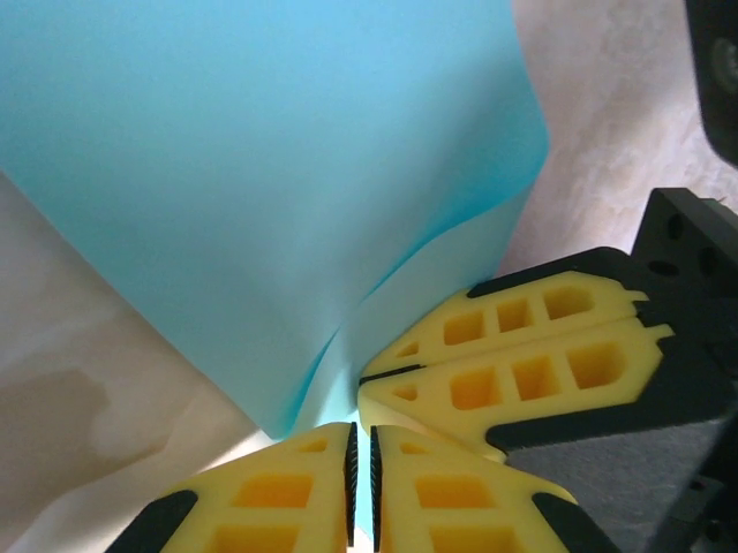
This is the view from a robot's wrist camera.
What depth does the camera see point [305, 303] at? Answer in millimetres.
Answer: 93
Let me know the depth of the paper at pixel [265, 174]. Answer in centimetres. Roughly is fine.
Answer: 8
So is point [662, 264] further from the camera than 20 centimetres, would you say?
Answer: no
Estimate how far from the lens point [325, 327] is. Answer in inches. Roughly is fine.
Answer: 4
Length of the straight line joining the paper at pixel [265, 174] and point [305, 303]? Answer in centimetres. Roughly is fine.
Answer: 3
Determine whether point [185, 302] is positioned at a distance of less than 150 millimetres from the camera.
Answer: yes
